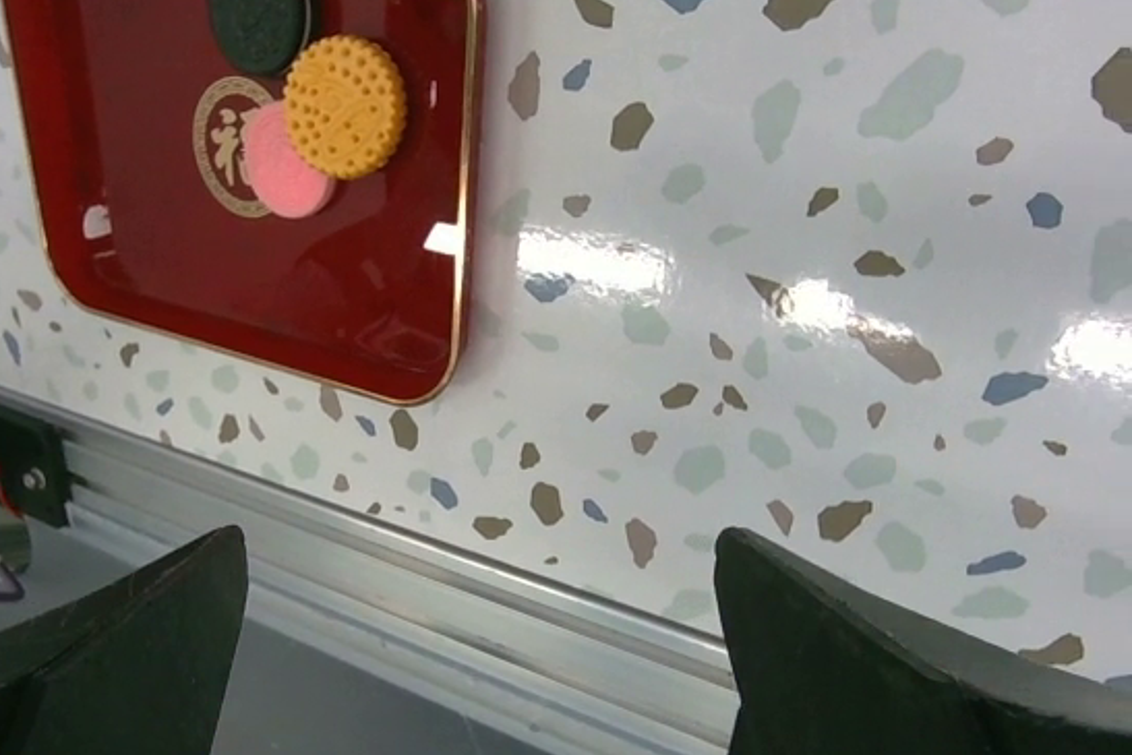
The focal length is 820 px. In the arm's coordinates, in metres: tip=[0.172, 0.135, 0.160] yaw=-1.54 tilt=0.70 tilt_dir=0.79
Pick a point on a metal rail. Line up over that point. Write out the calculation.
Metal rail: pixel (491, 613)
Going straight down, the gripper lands at: (711, 351)
Error right in the image ~ -0.085 m
Error up in the image ~ -0.133 m
Image right, in the arm's axes = (cos(yaw), sin(yaw)) = (cos(-1.54), sin(-1.54)) = (0.031, -1.000)
Image up, in the arm's axes = (-sin(yaw), cos(yaw)) = (1.000, 0.031)
Move = error right * image right + error up * image up = -0.085 * (0.031, -1.000) + (-0.133) * (1.000, 0.031) = (-0.136, 0.081) m
Target = tip + move = (0.172, 0.135) + (-0.136, 0.081) = (0.036, 0.216) m
Distance to move = sqrt((-0.136)**2 + 0.081**2) = 0.158 m
Lined up before the move (within 0.02 m)? 0.158 >= 0.02, so no
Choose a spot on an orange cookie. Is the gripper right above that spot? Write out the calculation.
Orange cookie: pixel (344, 106)
Going straight down, the gripper lands at: (711, 351)
Error right in the image ~ -0.133 m
Error up in the image ~ 0.076 m
Image right, in the arm's axes = (cos(yaw), sin(yaw)) = (cos(-1.54), sin(-1.54)) = (0.031, -1.000)
Image up, in the arm's axes = (-sin(yaw), cos(yaw)) = (1.000, 0.031)
Move = error right * image right + error up * image up = -0.133 * (0.031, -1.000) + 0.076 * (1.000, 0.031) = (0.072, 0.135) m
Target = tip + move = (0.172, 0.135) + (0.072, 0.135) = (0.244, 0.270) m
Distance to move = sqrt(0.072**2 + 0.135**2) = 0.153 m
Lined up (within 0.02 m)? 0.153 >= 0.02, so no
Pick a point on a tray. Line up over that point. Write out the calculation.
Tray: pixel (139, 189)
Going straight down, the gripper lands at: (711, 351)
Error right in the image ~ -0.270 m
Error up in the image ~ 0.041 m
Image right, in the arm's axes = (cos(yaw), sin(yaw)) = (cos(-1.54), sin(-1.54)) = (0.031, -1.000)
Image up, in the arm's axes = (-sin(yaw), cos(yaw)) = (1.000, 0.031)
Move = error right * image right + error up * image up = -0.270 * (0.031, -1.000) + 0.041 * (1.000, 0.031) = (0.033, 0.271) m
Target = tip + move = (0.172, 0.135) + (0.033, 0.271) = (0.205, 0.406) m
Distance to move = sqrt(0.033**2 + 0.271**2) = 0.273 m
Lined up before the move (within 0.02 m)? 0.273 >= 0.02, so no
